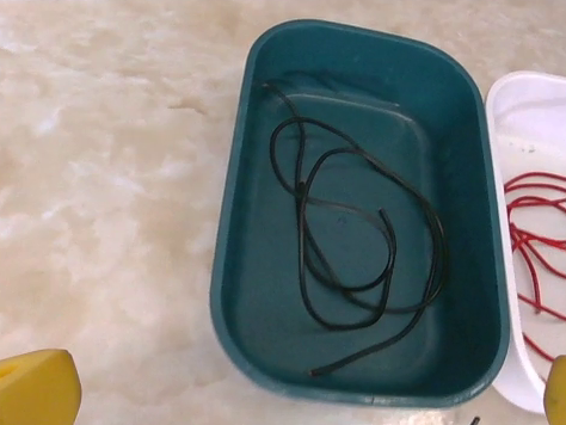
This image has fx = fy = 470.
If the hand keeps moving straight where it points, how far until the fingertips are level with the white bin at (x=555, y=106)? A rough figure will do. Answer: 0.30 m
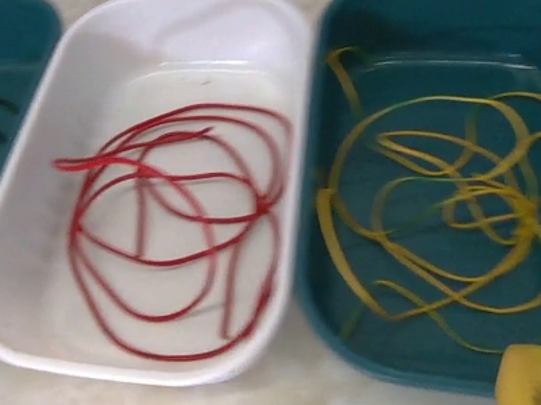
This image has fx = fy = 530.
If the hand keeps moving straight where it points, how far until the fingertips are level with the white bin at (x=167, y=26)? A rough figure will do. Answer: 0.31 m
